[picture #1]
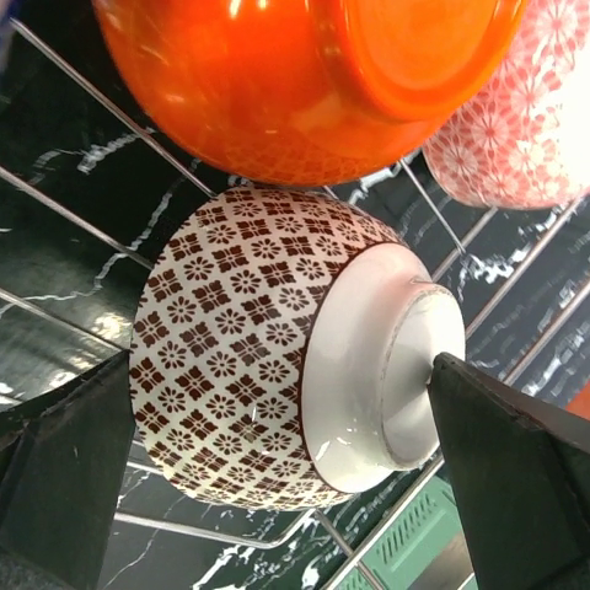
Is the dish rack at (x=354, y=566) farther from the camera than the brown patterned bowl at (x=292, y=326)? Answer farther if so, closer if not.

Farther

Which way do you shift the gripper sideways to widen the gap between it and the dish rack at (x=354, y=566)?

Left

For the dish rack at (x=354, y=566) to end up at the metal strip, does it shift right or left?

Left

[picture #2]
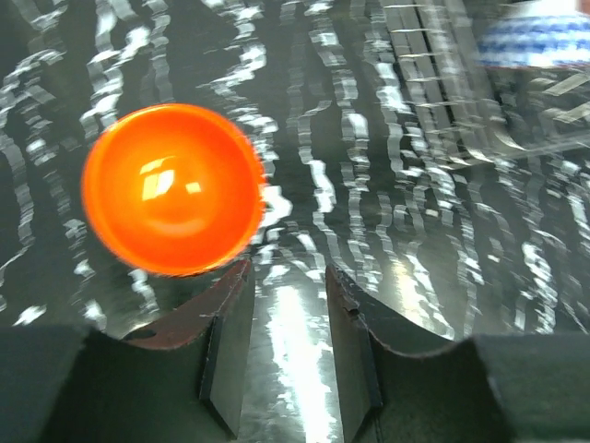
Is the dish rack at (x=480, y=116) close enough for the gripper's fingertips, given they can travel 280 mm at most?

No

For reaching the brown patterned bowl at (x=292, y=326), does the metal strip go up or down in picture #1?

Down

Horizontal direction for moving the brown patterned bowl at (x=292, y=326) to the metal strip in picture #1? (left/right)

Left

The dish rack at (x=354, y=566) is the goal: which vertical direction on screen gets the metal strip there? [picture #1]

Down

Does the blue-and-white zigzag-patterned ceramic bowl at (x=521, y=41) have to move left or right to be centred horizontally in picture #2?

Left

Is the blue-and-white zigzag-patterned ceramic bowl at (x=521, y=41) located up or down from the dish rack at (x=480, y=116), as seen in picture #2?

Up

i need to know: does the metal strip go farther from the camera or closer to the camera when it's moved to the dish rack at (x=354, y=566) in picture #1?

Farther

